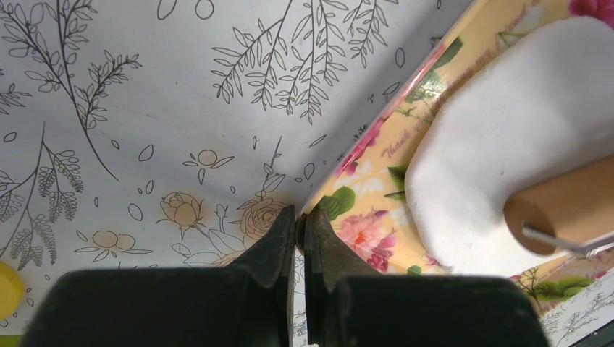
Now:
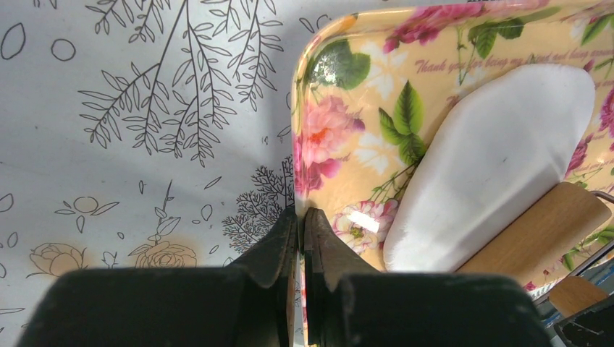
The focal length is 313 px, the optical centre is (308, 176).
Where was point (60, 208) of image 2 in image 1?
[187, 160]
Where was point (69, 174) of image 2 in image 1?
[197, 128]
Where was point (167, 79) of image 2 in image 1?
[288, 35]
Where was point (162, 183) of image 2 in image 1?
[272, 140]
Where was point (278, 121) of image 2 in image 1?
[385, 78]
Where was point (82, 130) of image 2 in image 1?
[211, 85]
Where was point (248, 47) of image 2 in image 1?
[365, 0]
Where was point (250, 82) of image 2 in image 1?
[363, 37]
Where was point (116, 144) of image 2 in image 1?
[237, 100]
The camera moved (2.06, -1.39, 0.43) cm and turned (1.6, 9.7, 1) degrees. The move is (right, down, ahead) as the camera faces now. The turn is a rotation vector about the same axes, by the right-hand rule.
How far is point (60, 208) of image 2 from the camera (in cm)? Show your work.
Match in image 1: (187, 160)
Lens distortion: small
With the camera's turn undone = (187, 160) rotated by (-1.6, -9.7, -1) degrees = (121, 171)
Disparity in x = 121 - 60 = 61 px
Pixels from centre = 121 - 308 = -187 px
Depth = (focal length * move right - pixels from centre * move ahead) / disparity = (313 * 2.06 - (-187) * 0.43) / 61 = (644.78 - (-80.41)) / 61 = 725.19 / 61 = 11.9 cm
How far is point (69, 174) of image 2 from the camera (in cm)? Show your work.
Match in image 1: (197, 128)
Lens distortion: small
With the camera's turn undone = (197, 128) rotated by (-1.6, -9.7, -1) degrees = (133, 136)
Disparity in x = 133 - 69 = 64 px
Pixels from centre = 133 - 308 = -175 px
Depth = (focal length * move right - pixels from centre * move ahead) / disparity = (313 * 2.06 - (-175) * 0.43) / 64 = (644.78 - (-75.25)) / 64 = 720.03 / 64 = 11.3 cm
